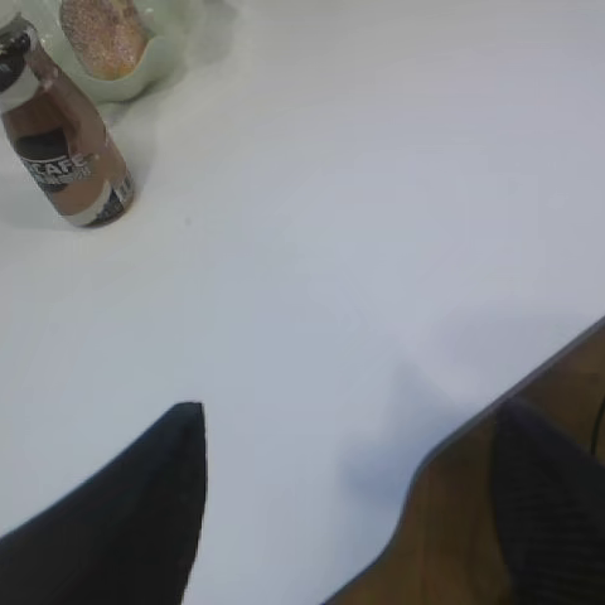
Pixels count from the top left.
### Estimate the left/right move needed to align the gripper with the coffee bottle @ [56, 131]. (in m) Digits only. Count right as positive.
-0.18

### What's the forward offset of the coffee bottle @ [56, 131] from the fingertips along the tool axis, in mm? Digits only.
288

